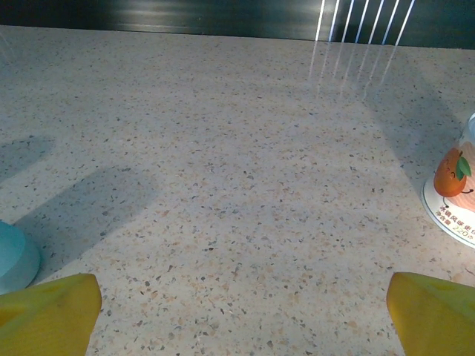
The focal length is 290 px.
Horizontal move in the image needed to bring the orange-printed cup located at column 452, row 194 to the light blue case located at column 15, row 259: left.
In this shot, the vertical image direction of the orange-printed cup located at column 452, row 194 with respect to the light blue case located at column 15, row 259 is up.
